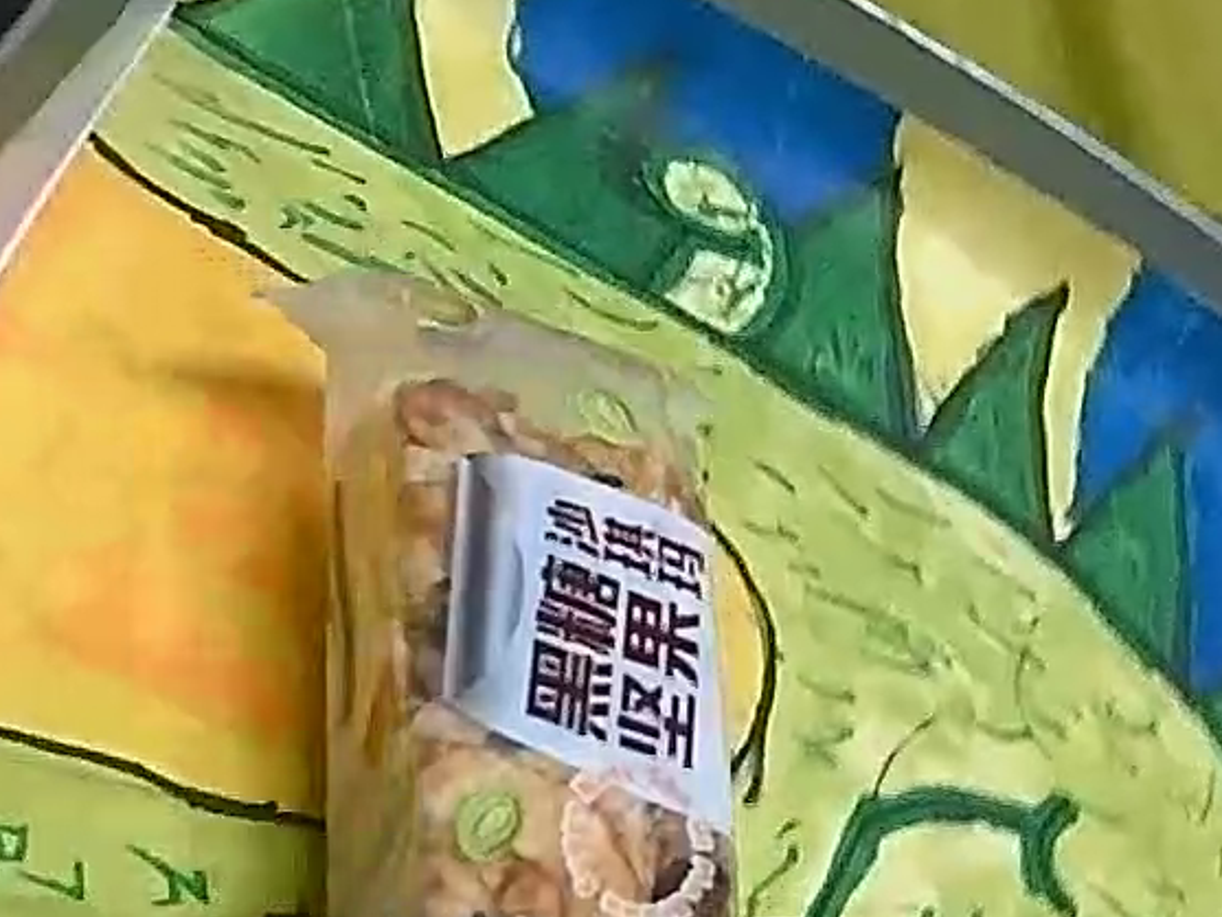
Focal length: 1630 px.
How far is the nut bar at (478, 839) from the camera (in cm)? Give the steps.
Actual size ≈ 3.8 cm
Endpoints: (330, 843), (731, 834)
Size in the image = √((731 - 330)² + (843 - 834)²) = 401 px
Depth = focal length × actual size / size in the image = 1630 × 3.8 / 401 = 15.4 cm
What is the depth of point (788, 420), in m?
0.25
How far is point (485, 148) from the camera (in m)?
0.25
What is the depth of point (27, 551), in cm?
18.2
